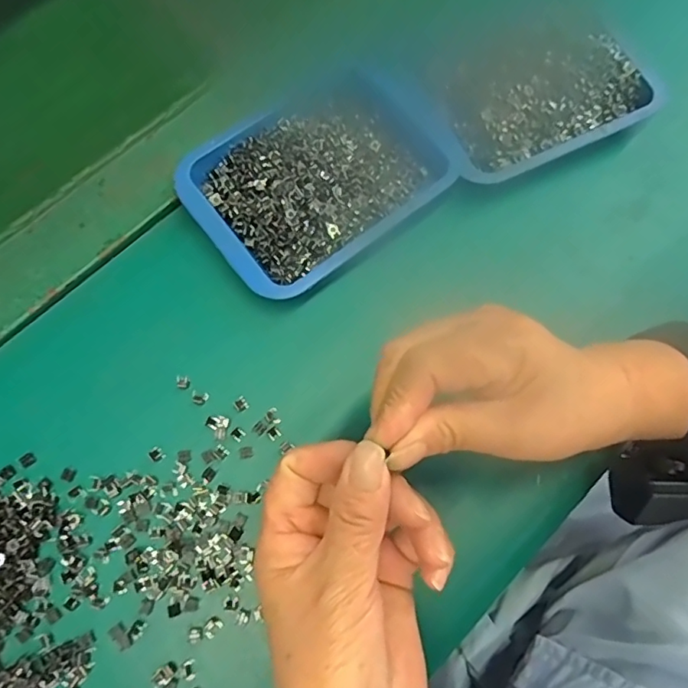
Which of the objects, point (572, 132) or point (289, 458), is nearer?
point (289, 458)

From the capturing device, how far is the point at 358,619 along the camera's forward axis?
0.19 metres

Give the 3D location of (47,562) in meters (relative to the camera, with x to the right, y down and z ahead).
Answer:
(-0.159, 0.117, 0.290)

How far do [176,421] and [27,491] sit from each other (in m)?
0.09

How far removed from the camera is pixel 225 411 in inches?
12.40

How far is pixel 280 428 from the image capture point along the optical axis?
314mm

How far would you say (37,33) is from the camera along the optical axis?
38.3 cm

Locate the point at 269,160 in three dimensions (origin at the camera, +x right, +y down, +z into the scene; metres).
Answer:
(-0.048, -0.118, 0.349)

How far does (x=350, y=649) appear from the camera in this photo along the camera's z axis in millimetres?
190

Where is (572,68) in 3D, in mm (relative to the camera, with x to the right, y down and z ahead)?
(147, -177, 348)

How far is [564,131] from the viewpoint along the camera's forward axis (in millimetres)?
344

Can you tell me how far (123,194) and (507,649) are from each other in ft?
1.26

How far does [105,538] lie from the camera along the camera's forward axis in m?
0.29

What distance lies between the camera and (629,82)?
0.36 metres

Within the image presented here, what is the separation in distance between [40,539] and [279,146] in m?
0.27

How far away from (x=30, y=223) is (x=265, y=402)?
19.5 centimetres

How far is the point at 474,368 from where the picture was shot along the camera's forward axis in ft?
0.68

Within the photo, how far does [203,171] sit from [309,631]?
0.28m

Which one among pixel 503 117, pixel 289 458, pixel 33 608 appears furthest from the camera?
pixel 503 117

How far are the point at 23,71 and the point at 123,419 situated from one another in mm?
267

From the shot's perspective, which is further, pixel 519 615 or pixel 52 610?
pixel 519 615

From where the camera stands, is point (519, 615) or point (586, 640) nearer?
point (586, 640)

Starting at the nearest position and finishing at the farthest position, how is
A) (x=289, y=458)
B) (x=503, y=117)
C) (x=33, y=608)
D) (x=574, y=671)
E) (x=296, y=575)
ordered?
(x=296, y=575), (x=289, y=458), (x=574, y=671), (x=33, y=608), (x=503, y=117)
